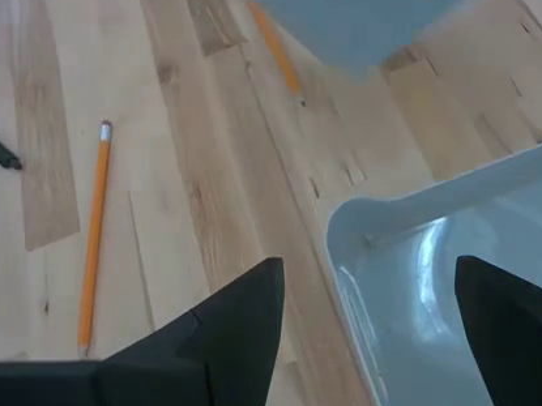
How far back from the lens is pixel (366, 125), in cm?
31.6

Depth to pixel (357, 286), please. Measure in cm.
27.3

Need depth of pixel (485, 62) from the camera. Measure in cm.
30.8

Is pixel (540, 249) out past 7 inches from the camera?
yes

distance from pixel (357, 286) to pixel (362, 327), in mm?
26

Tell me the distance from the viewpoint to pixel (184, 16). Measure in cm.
40.2

